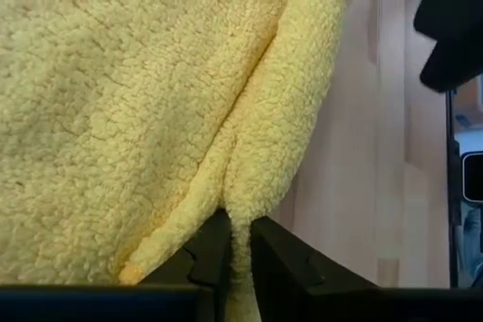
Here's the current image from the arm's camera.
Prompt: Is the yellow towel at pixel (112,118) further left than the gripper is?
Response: Yes.

